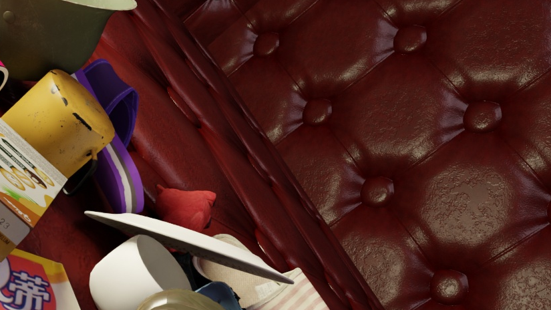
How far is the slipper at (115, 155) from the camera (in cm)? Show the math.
Edges: (99, 58), (131, 212)
Actual span across the line of sight ≈ 20.0 cm
Span in the image = √((131 − 99)² + (212 − 58)²) = 157 px
Focal length ≈ 610 px
Distance from the camera = focal length × actual span / span in the image = 610 × 20.0 / 157 = 77.7 cm
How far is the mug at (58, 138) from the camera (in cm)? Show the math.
Edges: (26, 92), (92, 170)
Actual span across the line of sight ≈ 11.0 cm
Span in the image = √((92 − 26)² + (170 − 92)²) = 102 px
Distance from the camera = focal length × actual span / span in the image = 610 × 11.0 / 102 = 65.8 cm
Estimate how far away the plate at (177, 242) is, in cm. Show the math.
Edges: (85, 211), (293, 280)
Actual span across the line of sight ≈ 24.4 cm
Span in the image = √((293 − 85)² + (280 − 211)²) = 219 px
Distance from the camera = focal length × actual span / span in the image = 610 × 24.4 / 219 = 68.0 cm
